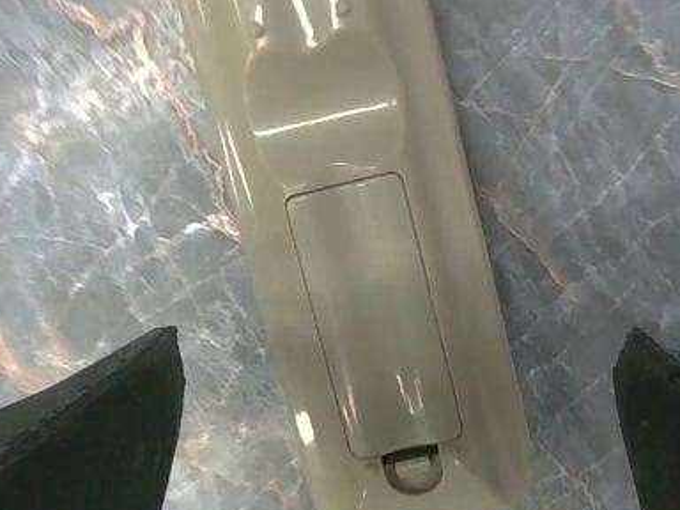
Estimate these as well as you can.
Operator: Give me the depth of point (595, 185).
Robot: 16.6 centimetres
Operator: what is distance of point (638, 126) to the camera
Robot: 16.3 centimetres
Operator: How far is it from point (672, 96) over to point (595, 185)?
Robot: 2.5 centimetres
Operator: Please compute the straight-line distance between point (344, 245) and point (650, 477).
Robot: 7.0 centimetres
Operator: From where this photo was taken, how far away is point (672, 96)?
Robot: 16.1 centimetres
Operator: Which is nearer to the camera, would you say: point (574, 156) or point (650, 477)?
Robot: point (650, 477)
